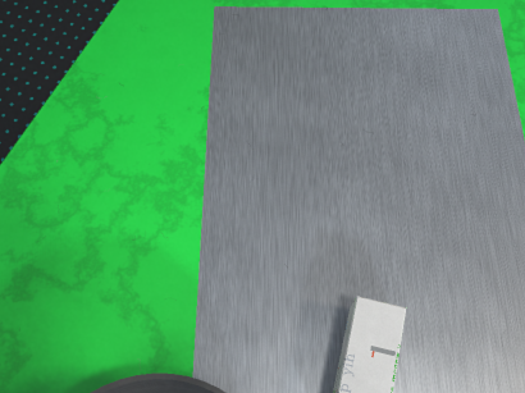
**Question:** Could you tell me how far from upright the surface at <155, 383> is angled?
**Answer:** 11°

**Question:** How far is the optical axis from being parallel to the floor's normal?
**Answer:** 26°

